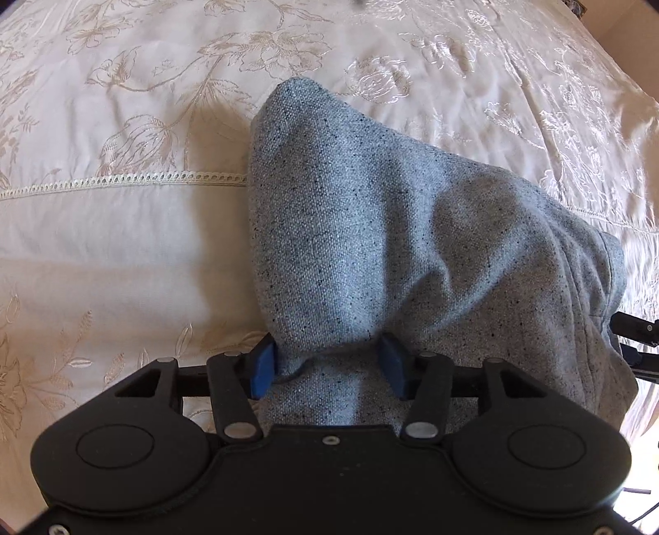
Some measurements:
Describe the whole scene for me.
A black gripper with blue pads on its fingers reaches in from the bottom, right at a bunched piece of speckled fabric. The fabric lies on a pale floral-embroidered cover, and part of another black gripper shows at the right edge.

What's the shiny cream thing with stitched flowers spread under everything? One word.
Bedspread

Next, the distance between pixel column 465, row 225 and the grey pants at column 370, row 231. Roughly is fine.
2 in

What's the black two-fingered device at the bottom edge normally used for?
Gripping and picking up objects

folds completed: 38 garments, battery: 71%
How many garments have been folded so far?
38 garments

